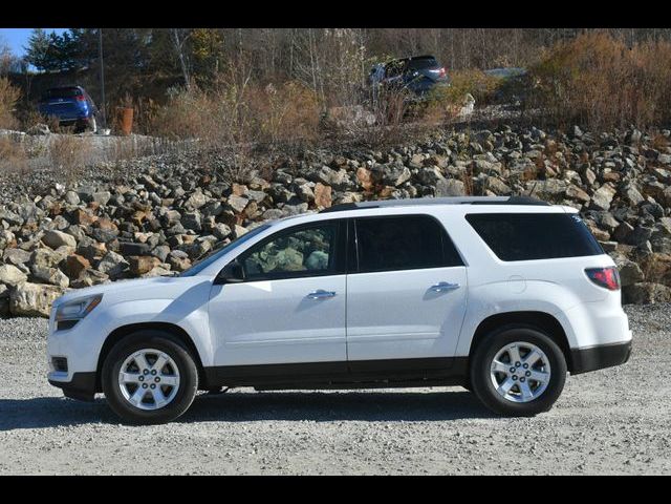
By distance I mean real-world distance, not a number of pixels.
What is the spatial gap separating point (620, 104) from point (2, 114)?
15.7m

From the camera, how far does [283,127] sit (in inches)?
918

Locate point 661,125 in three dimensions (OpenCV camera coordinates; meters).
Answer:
(7.51, -2.91, 23.81)

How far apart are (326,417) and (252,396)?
1.42m

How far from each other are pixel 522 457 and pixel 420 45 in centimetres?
3546

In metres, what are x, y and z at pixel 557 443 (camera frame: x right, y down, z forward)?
(1.63, 1.40, 7.58)

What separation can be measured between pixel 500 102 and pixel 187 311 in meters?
19.2

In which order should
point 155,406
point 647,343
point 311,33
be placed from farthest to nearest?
point 311,33 → point 647,343 → point 155,406

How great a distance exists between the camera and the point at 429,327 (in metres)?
8.61

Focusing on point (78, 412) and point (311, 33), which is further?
point (311, 33)

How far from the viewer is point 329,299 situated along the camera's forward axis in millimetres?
8609

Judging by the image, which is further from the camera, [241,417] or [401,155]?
[401,155]

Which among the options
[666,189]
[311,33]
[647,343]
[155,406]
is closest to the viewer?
[155,406]

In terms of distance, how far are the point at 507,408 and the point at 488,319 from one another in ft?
2.49

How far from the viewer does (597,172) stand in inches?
836

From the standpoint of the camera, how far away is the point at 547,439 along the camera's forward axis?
7727 millimetres

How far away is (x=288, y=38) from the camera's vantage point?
1622 inches

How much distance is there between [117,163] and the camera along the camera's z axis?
22.6 m

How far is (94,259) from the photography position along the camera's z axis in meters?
17.7

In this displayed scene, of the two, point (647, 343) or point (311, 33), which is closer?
point (647, 343)

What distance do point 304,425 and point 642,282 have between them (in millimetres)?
8880

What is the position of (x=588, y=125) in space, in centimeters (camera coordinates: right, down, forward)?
(573, -286, 2338)

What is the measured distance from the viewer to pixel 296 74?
29.6 m
